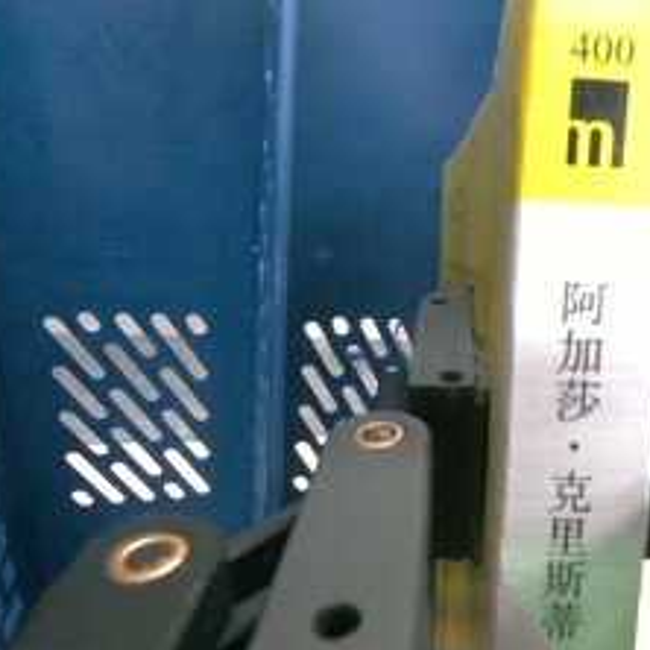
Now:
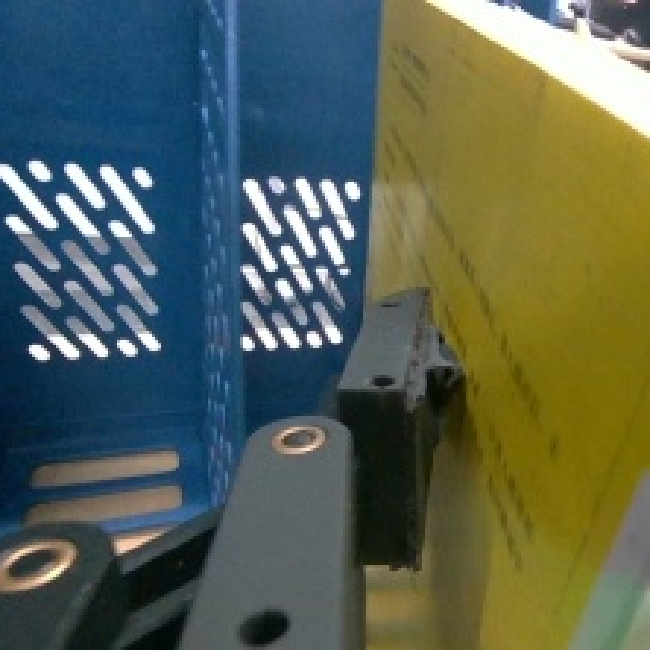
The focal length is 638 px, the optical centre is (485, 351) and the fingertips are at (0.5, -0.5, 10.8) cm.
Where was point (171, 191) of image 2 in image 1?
[225, 337]
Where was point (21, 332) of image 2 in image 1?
[64, 479]
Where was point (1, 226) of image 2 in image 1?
[47, 378]
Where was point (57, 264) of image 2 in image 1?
[104, 413]
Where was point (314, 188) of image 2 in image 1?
[381, 328]
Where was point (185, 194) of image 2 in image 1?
[241, 340]
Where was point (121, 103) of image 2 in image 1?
[175, 251]
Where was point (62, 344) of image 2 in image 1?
[107, 489]
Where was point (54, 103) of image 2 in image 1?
[105, 254]
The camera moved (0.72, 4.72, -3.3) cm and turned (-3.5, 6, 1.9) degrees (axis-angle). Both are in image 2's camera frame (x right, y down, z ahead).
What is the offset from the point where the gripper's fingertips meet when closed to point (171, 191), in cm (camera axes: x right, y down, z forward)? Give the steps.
In image 1: (225, 337)
Lens distortion: small
Without the rotation = (225, 337) rotated by (3.5, -6, -1.9) degrees = (141, 306)
Disparity in y = 306 - 191 = 115 px
Pixels from centre = 306 - 351 = -45 px
Depth = (focal length × move down - pixels from centre × move ahead) / disparity = (638 × 4.72 - (-45) × (-3.3)) / 115 = (3011.36 - 148.5) / 115 = 2862.86 / 115 = 24.9 cm
Right of the camera ≈ -12.4 cm
Down from the camera ≈ -6.3 cm
From the fingertips = (right, down, depth) - fingertips = (-12.4, -6.3, 24.9) - (0.5, -0.5, 10.8) = (-12.9, -5.8, 14.1) cm
Between the fingers? no
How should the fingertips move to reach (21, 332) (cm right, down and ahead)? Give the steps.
In image 1: (64, 479)
Lens distortion: small
Without the rotation = (64, 479) rotated by (3.5, -6, -1.9) degrees = (-29, 463)
Disparity in y = 463 - 332 = 131 px
Pixels from centre = 463 - 351 = 112 px
Depth = (focal length × move down - pixels from centre × move ahead) / disparity = (638 × 4.72 - 112 × (-3.3)) / 131 = (3011.36 - (-369.6)) / 131 = 3380.96 / 131 = 25.8 cm
Right of the camera ≈ -19.0 cm
Down from the camera ≈ -0.8 cm
From the fingertips = (right, down, depth) - fingertips = (-19.0, -0.8, 25.8) - (0.5, -0.5, 10.8) = (-19.5, -0.3, 15.0) cm
Between the fingers? no
